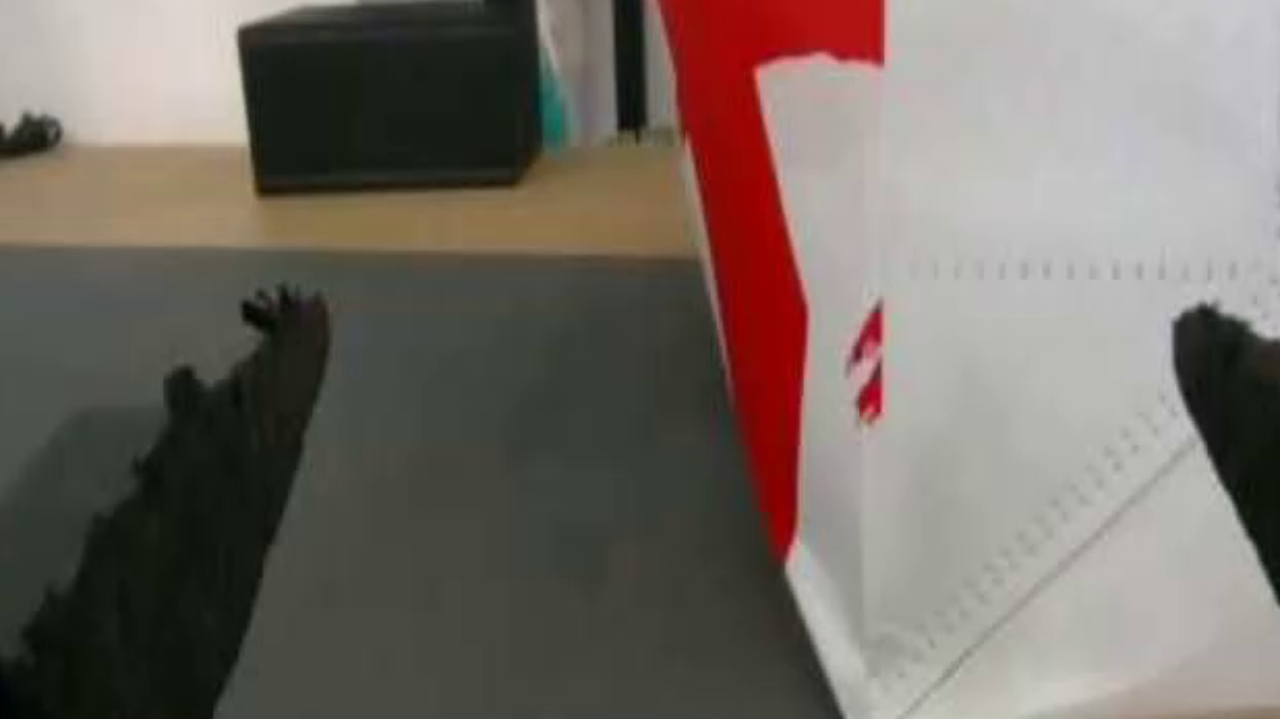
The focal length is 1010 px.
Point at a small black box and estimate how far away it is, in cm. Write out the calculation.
Position in the image: (373, 94)
Endpoints: (247, 102), (535, 90)
Size in pixels = √((535 - 247)² + (102 - 90)²) = 288 px
True size ≈ 20.8 cm
Distance = focal length · true size / size in pixels = 1010 · 20.8 / 288 = 72.9 cm
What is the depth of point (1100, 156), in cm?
22.1
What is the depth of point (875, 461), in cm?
24.2
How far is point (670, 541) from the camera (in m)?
0.348
